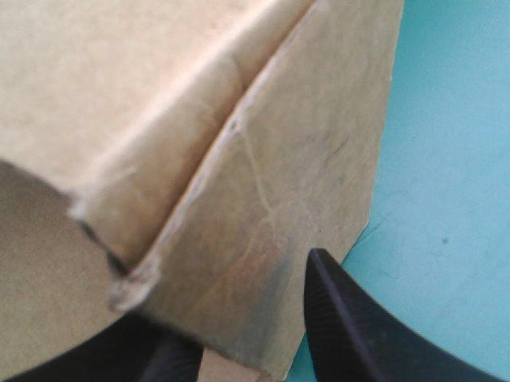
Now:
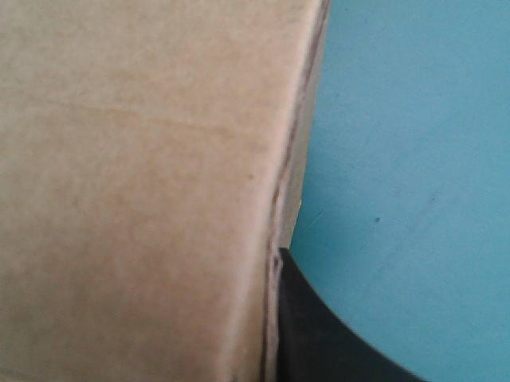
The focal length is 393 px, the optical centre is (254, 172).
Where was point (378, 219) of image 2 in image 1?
[445, 240]
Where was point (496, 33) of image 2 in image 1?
out of view
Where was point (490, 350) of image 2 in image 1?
out of view
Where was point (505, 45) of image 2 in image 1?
out of view
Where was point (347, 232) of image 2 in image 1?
[408, 252]
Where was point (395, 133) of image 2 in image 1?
[465, 150]
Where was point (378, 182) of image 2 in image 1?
[446, 200]
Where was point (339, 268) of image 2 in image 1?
[396, 294]
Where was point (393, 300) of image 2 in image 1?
[466, 342]
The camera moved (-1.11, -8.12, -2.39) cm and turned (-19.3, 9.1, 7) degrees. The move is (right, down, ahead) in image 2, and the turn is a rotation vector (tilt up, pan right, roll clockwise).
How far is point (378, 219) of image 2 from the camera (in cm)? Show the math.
Match in image 1: (445, 240)
Lens distortion: small
Corrected for the turn = (445, 240) rotated by (19.3, -9.1, -7) degrees = (372, 87)
Shift in y = 87 - 219 = -132 px
Pixels from centre = 87 - 172 = -85 px
Depth = (focal length * move down - pixels from centre * move ahead) / shift = (393 * (-8.12) - (-85) * (-2.39)) / (-132) = (-3191.16 - 203.15) / (-132) = -3394.31 / (-132) = 25.7 cm
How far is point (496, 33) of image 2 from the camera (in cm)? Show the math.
Match in image 1: out of view, so can't triangulate
Depth by eye ~ 25.4 cm
